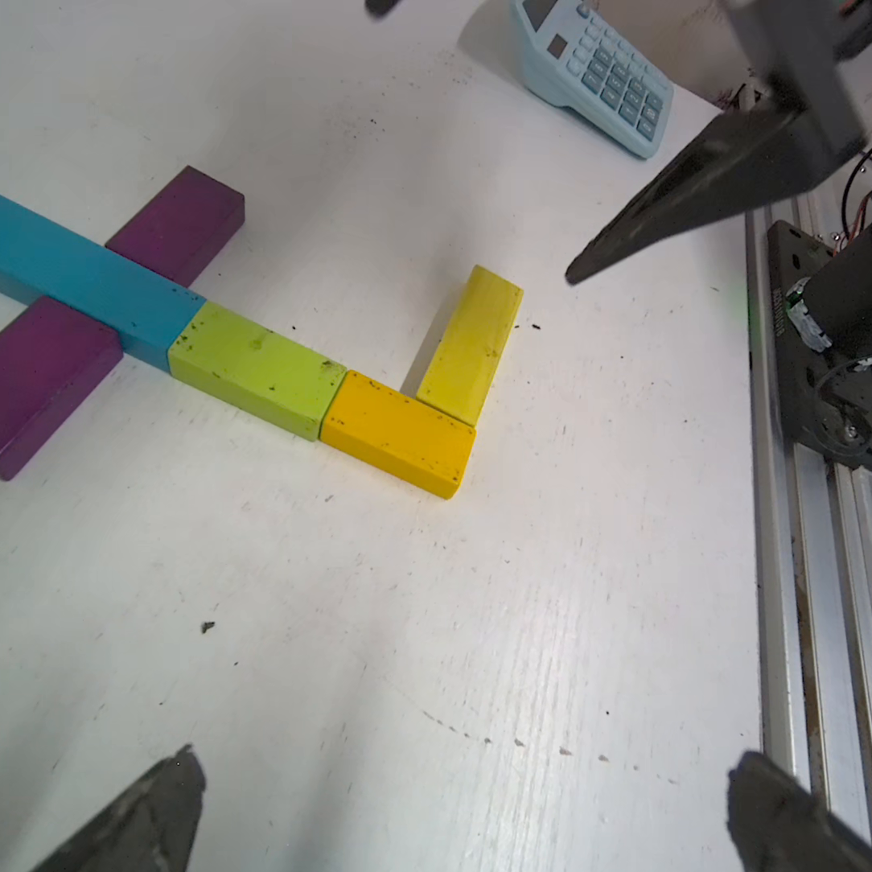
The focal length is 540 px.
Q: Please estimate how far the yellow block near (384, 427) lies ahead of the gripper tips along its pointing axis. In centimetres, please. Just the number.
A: 14.1
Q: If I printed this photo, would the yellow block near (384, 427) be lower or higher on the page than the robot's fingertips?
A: Higher.
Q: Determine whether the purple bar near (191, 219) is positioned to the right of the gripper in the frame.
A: No.
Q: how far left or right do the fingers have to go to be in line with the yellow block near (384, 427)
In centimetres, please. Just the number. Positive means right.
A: -3.2
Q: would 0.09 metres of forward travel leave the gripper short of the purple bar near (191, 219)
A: Yes.
